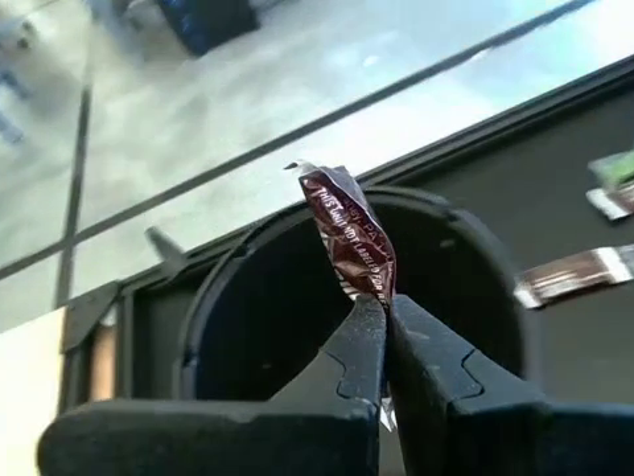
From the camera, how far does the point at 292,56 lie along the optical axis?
2.304 metres

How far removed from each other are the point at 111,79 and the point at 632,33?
9.128ft

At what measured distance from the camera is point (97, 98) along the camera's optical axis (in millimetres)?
2657

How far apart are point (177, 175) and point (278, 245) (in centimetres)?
182.5

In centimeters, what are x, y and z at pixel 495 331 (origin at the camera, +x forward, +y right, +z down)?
(21.1, 9.0, 4.7)

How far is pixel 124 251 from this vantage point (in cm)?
176.2

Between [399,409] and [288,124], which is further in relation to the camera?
[288,124]

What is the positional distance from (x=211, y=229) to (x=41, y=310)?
743 mm

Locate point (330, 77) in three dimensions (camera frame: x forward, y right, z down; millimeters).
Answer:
(2087, 69, -782)

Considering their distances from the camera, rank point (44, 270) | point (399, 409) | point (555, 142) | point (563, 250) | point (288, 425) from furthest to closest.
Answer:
1. point (44, 270)
2. point (555, 142)
3. point (563, 250)
4. point (399, 409)
5. point (288, 425)

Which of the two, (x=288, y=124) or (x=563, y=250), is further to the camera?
(x=288, y=124)

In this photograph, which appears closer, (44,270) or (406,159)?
(406,159)

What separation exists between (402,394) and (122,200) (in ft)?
6.946

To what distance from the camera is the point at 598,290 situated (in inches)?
12.26

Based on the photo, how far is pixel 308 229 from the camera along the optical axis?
274 millimetres

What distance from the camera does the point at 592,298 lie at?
31.0 centimetres

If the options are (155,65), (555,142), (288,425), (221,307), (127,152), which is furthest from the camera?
(155,65)

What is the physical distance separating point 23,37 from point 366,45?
2955mm

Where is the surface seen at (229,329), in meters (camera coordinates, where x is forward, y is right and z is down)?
(0.258, -0.053, 0.055)

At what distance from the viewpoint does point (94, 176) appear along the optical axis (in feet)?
7.066

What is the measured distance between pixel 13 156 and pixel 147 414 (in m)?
3.083

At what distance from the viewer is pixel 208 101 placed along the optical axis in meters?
2.268

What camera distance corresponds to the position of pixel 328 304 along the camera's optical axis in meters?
0.313
